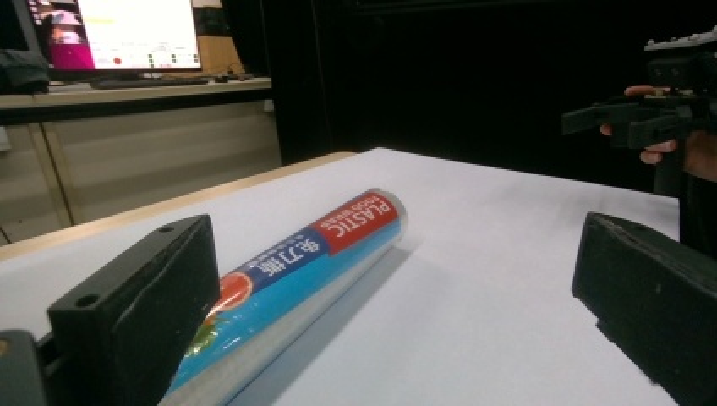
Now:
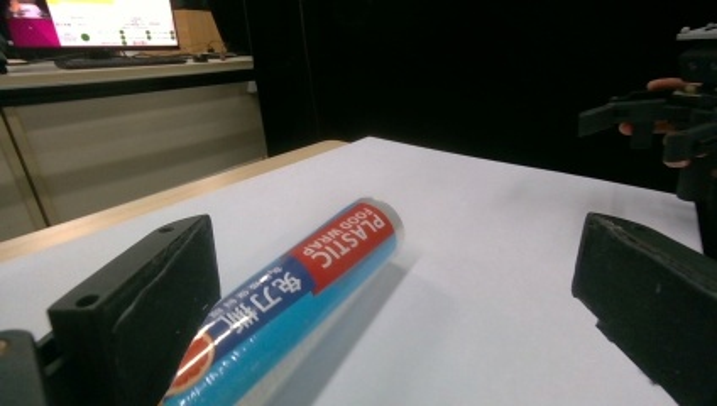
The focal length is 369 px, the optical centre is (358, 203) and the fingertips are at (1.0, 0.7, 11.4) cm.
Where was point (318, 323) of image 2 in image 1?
[334, 279]
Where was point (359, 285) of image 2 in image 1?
[367, 255]
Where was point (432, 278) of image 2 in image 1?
[433, 259]
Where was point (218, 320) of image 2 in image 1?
[254, 266]
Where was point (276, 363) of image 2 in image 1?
[300, 303]
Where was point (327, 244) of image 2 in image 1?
[340, 220]
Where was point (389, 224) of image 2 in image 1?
[394, 209]
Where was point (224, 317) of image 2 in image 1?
[258, 265]
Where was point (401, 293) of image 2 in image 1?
[405, 270]
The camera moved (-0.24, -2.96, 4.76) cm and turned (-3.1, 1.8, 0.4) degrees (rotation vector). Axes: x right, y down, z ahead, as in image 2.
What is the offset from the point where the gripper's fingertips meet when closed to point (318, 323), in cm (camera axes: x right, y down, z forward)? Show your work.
Match in image 1: (334, 279)
Lens distortion: small
With the camera's turn undone = (334, 279) rotated by (3.1, -1.8, -0.4) degrees = (323, 259)
Shift in y = 259 - 323 = -64 px
Pixels from centre = 259 - 203 = 56 px
Depth = (focal length · move down - pixels from centre · move ahead) / shift = (369 · (-2.96) - 56 · 4.76) / (-64) = (-1092.24 - 266.56) / (-64) = -1358.8 / (-64) = 21.2 cm
Right of the camera = (x - centre x) · depth / focal length = (318 - 358) · 21.2 / 369 = -2.3 cm
Down from the camera = (y - centre y) · depth / focal length = (323 - 203) · 21.2 / 369 = 6.9 cm
From the fingertips = (right, down, depth) - fingertips = (-2.3, 6.9, 21.2) - (1.0, 0.7, 11.4) = (-3.3, 6.2, 9.8) cm
Is that point where the fingertips would close? no
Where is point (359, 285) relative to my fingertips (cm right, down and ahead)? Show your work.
Match in image 1: (367, 255)
Lens distortion: small
With the camera's turn undone = (367, 255) rotated by (3.1, -1.8, -0.4) degrees = (356, 235)
Shift in y = 235 - 285 = -50 px
Pixels from centre = 235 - 203 = 32 px
Depth = (focal length · move down - pixels from centre · move ahead) / shift = (369 · (-2.96) - 32 · 4.76) / (-50) = (-1092.24 - 152.32) / (-50) = -1244.56 / (-50) = 24.9 cm
Right of the camera = (x - centre x) · depth / focal length = (359 - 358) · 24.9 / 369 = 0.1 cm
Down from the camera = (y - centre y) · depth / focal length = (285 - 203) · 24.9 / 369 = 5.5 cm
From the fingertips = (right, down, depth) - fingertips = (0.1, 5.5, 24.9) - (1.0, 0.7, 11.4) = (-0.9, 4.8, 13.5) cm
Is that point where the fingertips would close? no
